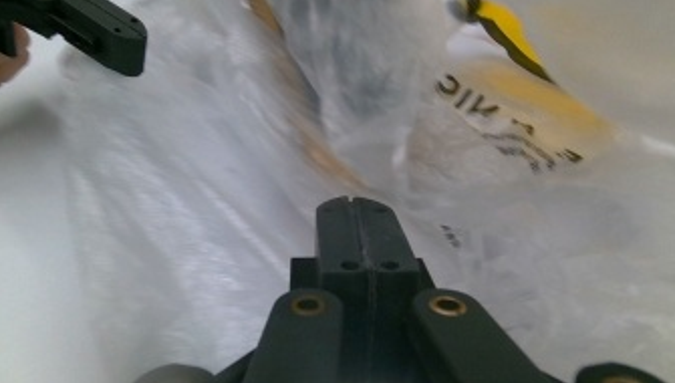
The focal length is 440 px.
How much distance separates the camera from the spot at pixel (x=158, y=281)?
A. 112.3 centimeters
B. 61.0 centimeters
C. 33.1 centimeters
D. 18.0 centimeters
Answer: D. 18.0 centimeters
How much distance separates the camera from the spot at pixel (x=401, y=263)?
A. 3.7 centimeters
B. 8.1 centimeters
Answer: B. 8.1 centimeters
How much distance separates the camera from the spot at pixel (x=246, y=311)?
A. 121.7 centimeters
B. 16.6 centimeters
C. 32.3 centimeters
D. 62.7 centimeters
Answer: B. 16.6 centimeters
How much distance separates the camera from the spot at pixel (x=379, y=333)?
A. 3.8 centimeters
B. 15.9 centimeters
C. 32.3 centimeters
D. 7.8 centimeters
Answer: D. 7.8 centimeters
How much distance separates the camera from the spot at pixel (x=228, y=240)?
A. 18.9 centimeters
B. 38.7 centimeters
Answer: A. 18.9 centimeters
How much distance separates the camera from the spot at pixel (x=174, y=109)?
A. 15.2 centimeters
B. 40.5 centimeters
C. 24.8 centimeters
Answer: C. 24.8 centimeters
